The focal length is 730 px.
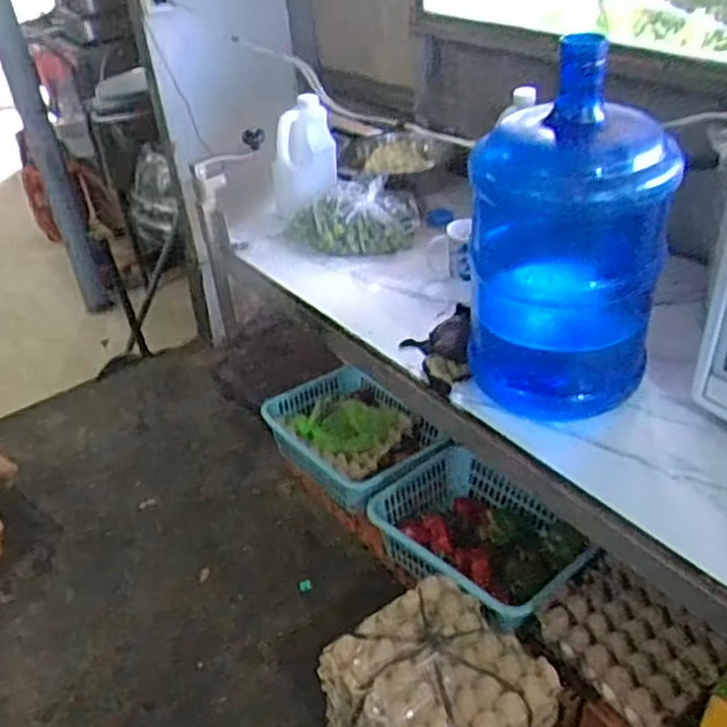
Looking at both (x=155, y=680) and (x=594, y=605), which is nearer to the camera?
(x=594, y=605)

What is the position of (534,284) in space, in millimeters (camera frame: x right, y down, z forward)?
(247, -114, 1058)

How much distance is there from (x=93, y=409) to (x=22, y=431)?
0.22 meters

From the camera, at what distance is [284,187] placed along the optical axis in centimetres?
157.0

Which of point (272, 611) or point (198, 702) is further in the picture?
point (272, 611)

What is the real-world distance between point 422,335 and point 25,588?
1.15m

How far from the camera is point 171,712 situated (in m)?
1.49

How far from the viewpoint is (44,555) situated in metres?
1.77

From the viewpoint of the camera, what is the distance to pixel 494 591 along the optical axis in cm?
137.3

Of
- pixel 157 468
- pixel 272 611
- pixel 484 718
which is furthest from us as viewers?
pixel 157 468

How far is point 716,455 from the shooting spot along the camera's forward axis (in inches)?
38.05

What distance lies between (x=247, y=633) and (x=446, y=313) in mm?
889

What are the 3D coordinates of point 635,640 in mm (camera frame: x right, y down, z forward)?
(481, 489, 1295)

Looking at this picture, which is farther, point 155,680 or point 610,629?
point 155,680

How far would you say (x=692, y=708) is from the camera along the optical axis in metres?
1.15

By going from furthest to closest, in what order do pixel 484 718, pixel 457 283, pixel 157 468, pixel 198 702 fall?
1. pixel 157 468
2. pixel 198 702
3. pixel 457 283
4. pixel 484 718

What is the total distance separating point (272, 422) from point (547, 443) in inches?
34.27

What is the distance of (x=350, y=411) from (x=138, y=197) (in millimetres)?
1290

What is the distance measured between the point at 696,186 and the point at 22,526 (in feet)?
5.47

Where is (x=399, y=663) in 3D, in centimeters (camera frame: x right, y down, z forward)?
(5.9, 49.2, 120.1)

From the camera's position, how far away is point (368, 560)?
1.70 meters

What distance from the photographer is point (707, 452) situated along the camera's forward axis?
0.97 m

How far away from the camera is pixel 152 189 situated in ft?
8.11
